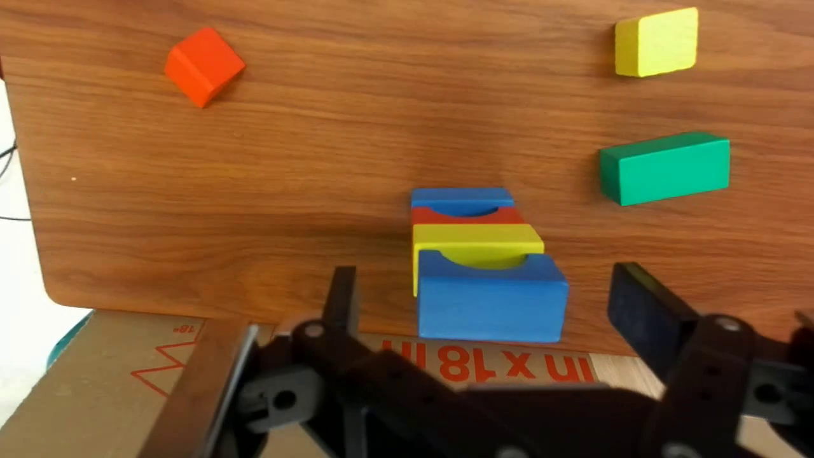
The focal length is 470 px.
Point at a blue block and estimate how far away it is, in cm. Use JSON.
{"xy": [493, 308], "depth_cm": 19.2}
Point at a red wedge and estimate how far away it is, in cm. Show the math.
Location: (205, 66)
Endpoints: (178, 87), (225, 42)
Size in pixels = sqrt((225 - 178)^2 + (87 - 42)^2) = 65 px
Actual size ≈ 3.8 cm
Depth = focal length * actual size / size in pixels = 470 * 3.8 / 65 = 27.5 cm
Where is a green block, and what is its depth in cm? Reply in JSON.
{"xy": [674, 171], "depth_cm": 26.2}
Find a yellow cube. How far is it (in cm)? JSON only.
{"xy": [664, 44], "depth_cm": 23.7}
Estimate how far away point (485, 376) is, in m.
0.319
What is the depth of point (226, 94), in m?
0.281
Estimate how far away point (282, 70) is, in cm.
27.5
